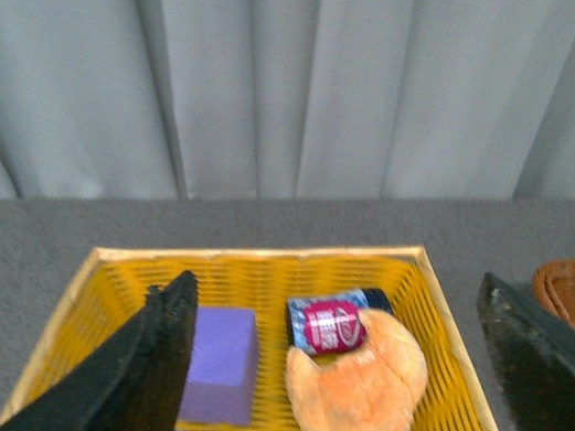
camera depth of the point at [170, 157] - 0.475 metres
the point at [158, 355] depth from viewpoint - 0.079 metres
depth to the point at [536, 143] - 0.499 metres
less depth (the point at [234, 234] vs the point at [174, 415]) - the point at [174, 415]
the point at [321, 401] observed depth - 0.285 metres
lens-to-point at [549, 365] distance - 0.076 metres
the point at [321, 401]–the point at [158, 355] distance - 0.231 metres
